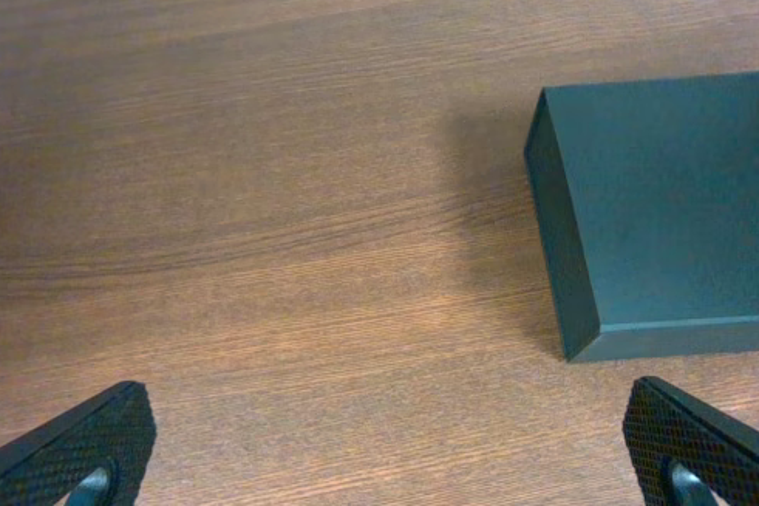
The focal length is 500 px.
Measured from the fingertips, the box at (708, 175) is 31.6 centimetres away.
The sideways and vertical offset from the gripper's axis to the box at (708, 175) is 20.6 centimetres right and 4.0 centimetres down.
